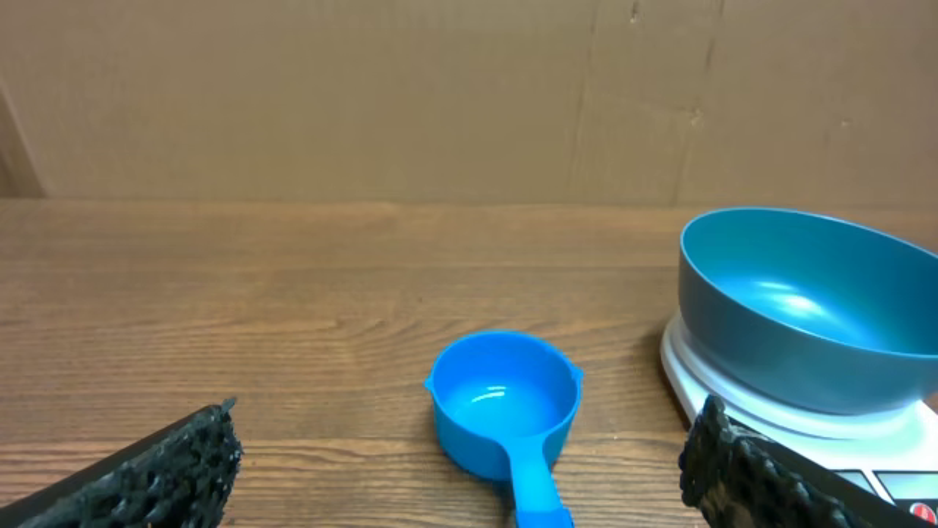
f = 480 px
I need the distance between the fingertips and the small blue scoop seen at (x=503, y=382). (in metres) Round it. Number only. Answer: 0.23
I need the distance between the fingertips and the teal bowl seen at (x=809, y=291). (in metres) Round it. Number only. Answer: 0.37
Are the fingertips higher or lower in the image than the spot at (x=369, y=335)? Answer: lower
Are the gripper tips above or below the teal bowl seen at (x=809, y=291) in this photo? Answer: below
